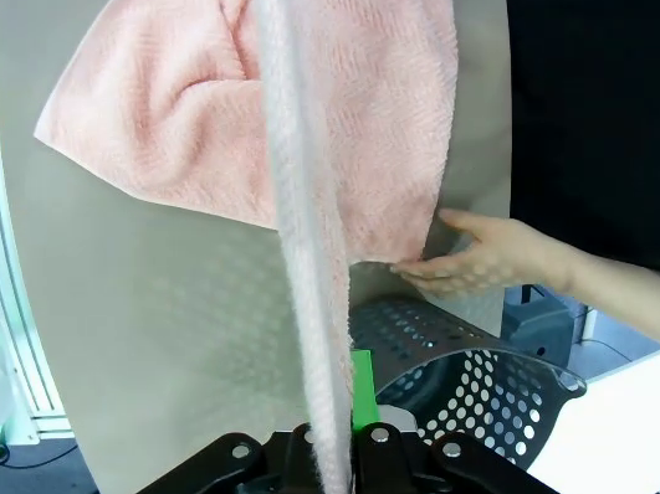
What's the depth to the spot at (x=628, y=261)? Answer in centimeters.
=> Estimated at 41.7 centimeters.
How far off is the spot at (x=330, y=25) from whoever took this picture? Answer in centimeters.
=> I'd estimate 43.5 centimeters.
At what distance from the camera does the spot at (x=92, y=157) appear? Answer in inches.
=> The depth is 16.3 inches.
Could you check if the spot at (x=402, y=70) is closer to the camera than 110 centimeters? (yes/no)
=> yes
